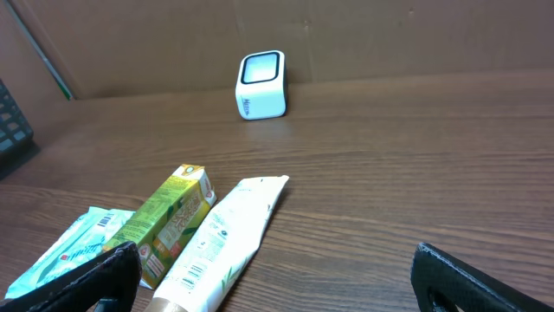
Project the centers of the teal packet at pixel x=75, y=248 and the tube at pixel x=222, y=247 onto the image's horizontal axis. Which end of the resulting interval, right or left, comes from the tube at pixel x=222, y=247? Right
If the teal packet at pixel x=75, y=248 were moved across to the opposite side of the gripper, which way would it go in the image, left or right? Right
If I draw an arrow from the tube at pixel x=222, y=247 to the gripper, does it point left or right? Right
